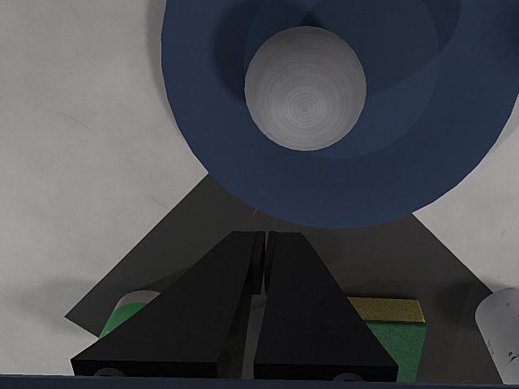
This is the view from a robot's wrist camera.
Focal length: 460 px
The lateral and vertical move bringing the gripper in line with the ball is 1.0 centimetres to the right and 1.7 centimetres up.
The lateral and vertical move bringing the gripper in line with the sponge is 7.9 centimetres to the right and 18.0 centimetres down.
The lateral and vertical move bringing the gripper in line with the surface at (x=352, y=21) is 3.8 centimetres to the right and 4.2 centimetres up.
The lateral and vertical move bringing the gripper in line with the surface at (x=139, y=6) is 9.0 centimetres to the left and 5.0 centimetres up.
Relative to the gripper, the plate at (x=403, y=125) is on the right.
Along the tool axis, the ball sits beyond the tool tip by 11.5 centimetres.
